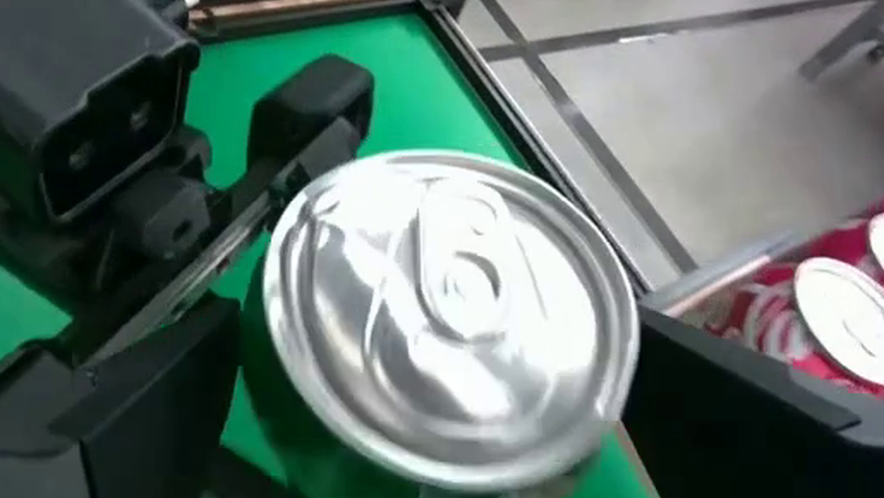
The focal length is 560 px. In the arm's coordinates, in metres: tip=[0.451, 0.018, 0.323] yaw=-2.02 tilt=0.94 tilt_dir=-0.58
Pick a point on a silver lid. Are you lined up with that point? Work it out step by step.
Silver lid: pixel (452, 339)
Spot straight below the gripper: (432, 326)
Offset right in the picture ≈ -0.008 m (as if seen from straight overhead; perspective puts the point's pixel right of the landing spot)
Offset up in the picture ≈ -0.018 m
Picture right, in the arm's axes = (cos(yaw), sin(yaw)) = (cos(-2.02), sin(-2.02)) = (-0.434, -0.901)
Picture up, in the arm's axes = (-sin(yaw), cos(yaw)) = (0.901, -0.434)
Move = offset right × picture right + offset up × picture up = -0.008 × (-0.434, -0.901) + (-0.018) × (0.901, -0.434) = (-0.013, 0.015) m
Target = tip + move = (0.451, 0.018) + (-0.013, 0.015) = (0.438, 0.033) m
Length of the move = √((-0.013)² + 0.015²) = 0.01985 m
Lined up (within 0.02 m)? 0.01985 < 0.02, so yes
